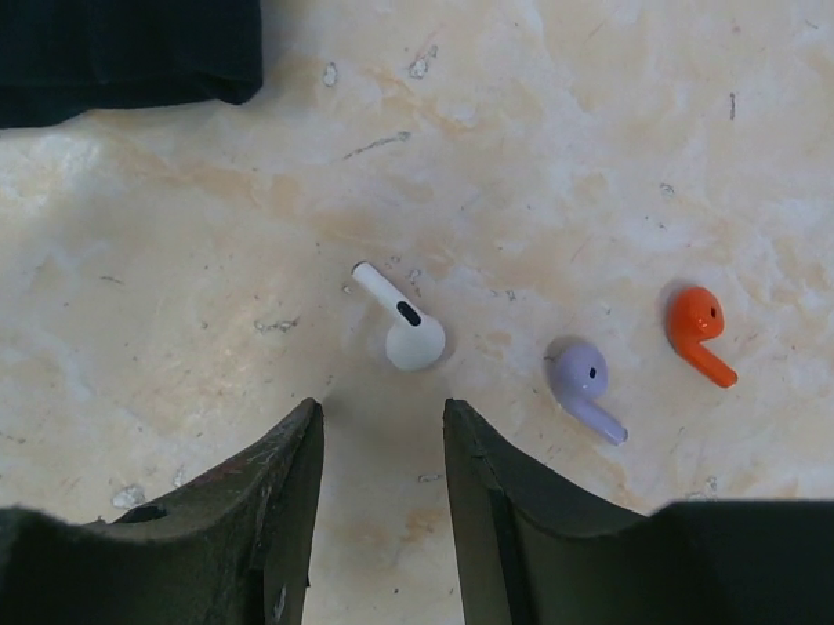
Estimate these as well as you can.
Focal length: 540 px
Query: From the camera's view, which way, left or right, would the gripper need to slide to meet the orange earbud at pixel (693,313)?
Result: Right
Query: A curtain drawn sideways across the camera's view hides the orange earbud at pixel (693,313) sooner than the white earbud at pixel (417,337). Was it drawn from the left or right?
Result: Right
